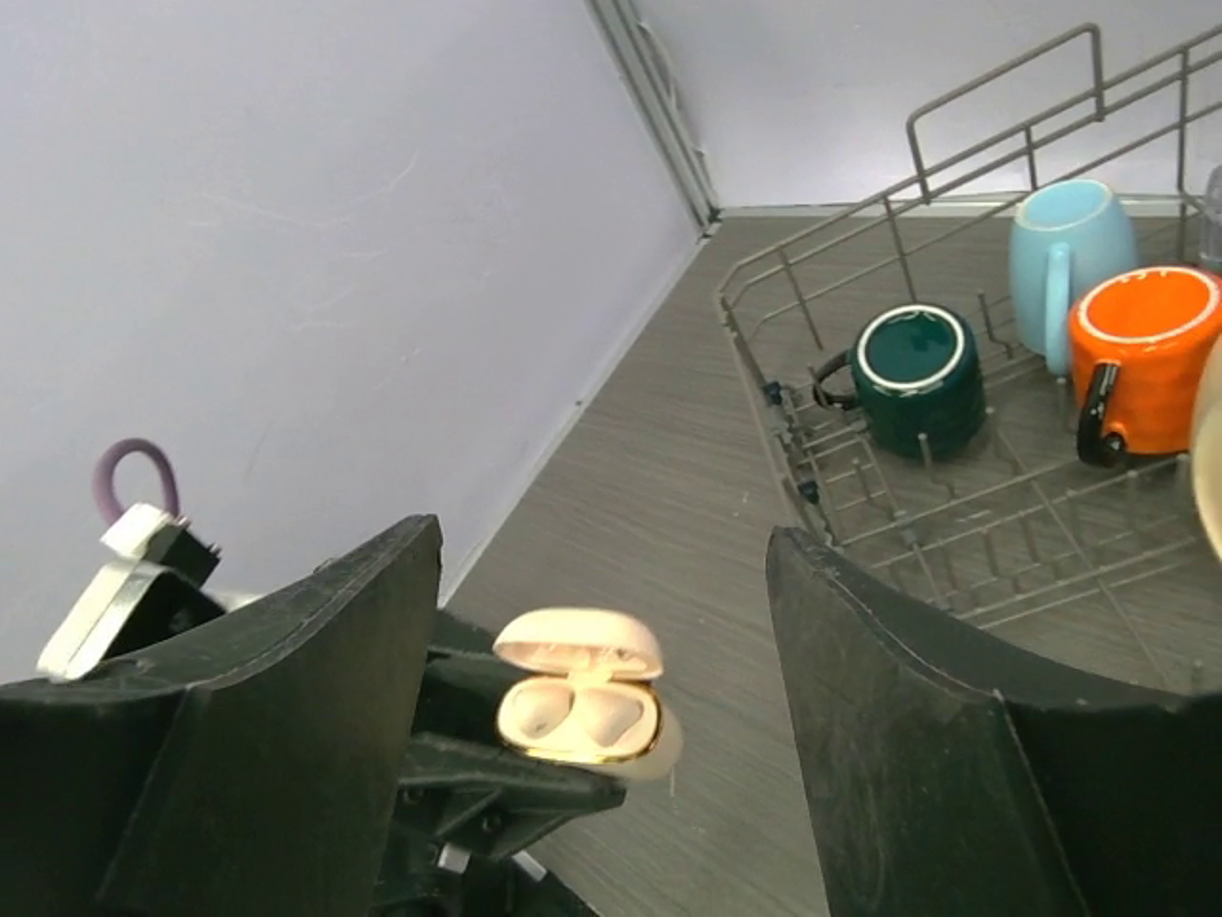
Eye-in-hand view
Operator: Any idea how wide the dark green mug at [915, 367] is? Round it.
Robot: Approx. 0.12 m
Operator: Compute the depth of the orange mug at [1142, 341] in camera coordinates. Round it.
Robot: Approx. 0.42 m
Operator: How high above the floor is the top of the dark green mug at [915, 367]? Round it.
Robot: Approx. 0.13 m
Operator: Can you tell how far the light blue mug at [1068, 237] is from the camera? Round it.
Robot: Approx. 0.48 m
